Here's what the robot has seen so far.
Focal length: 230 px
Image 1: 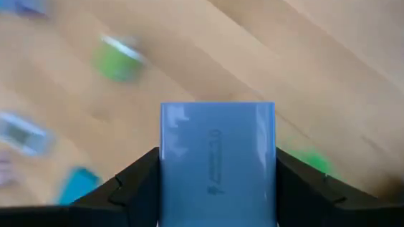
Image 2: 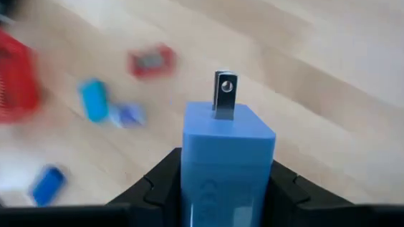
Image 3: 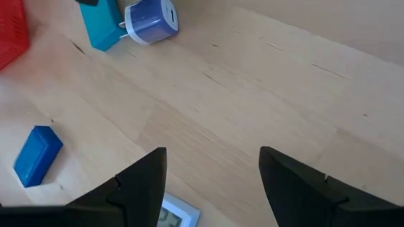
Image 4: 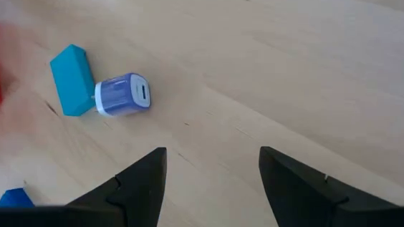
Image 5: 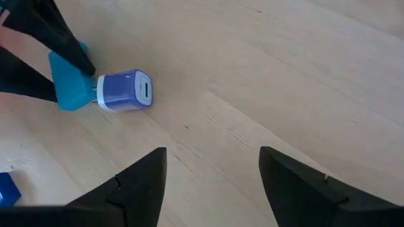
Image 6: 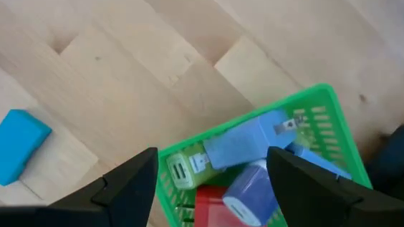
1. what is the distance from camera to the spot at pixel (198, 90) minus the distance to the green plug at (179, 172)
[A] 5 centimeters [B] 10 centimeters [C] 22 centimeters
A
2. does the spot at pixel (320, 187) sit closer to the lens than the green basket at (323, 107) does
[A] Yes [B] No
A
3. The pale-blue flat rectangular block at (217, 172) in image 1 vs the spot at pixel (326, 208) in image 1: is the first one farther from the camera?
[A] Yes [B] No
A
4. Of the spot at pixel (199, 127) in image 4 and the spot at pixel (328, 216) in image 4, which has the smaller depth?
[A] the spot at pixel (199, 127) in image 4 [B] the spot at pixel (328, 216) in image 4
B
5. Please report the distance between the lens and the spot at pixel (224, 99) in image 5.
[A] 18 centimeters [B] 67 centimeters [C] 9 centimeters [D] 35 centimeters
A
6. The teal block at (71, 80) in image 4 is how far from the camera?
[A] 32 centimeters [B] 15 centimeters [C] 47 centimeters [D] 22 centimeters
D
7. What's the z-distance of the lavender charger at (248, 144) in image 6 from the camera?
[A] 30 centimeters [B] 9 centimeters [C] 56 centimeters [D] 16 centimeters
D
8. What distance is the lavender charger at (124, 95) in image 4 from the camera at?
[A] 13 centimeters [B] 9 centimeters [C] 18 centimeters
C
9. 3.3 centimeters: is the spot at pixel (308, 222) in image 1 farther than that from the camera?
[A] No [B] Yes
B
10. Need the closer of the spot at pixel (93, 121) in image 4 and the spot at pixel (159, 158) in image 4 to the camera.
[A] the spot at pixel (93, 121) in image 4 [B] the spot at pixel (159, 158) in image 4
B
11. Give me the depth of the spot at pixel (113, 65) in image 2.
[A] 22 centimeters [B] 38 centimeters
B
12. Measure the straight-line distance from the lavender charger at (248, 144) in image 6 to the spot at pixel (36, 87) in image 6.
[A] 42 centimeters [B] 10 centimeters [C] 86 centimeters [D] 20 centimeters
D
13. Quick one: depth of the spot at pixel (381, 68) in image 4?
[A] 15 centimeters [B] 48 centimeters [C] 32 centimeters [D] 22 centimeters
A
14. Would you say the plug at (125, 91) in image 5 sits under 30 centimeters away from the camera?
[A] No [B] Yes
B
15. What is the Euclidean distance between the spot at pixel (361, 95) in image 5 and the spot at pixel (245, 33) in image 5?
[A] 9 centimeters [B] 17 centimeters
A
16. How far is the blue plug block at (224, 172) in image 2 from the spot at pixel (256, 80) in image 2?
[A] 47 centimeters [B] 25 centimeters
B
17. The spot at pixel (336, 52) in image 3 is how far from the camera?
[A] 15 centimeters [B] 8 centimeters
A
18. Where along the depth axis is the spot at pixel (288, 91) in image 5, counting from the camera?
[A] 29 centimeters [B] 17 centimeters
B
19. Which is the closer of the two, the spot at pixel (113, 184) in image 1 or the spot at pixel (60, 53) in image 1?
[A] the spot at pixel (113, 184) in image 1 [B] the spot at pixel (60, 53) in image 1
A
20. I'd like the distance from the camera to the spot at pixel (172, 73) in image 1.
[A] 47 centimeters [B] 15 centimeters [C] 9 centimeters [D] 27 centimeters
D
